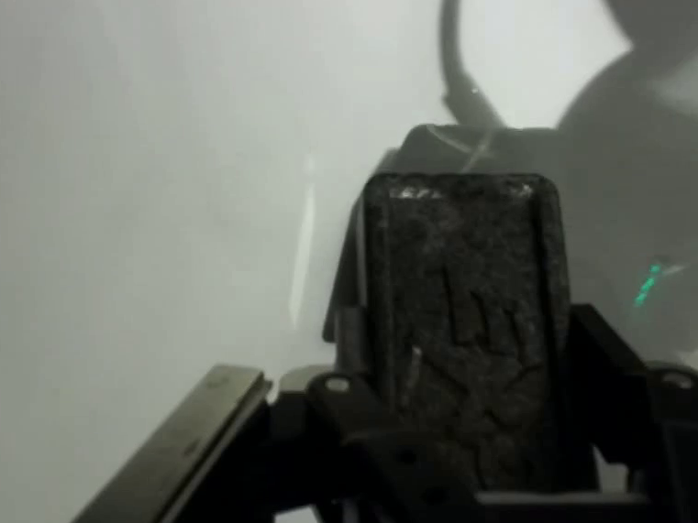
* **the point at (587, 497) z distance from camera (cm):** 9.6
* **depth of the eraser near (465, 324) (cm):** 15.3
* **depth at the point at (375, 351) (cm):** 15.0
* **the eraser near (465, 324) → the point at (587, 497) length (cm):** 6.1
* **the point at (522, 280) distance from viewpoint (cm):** 15.9
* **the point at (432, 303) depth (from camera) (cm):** 15.5
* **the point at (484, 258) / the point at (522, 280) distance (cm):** 1.0
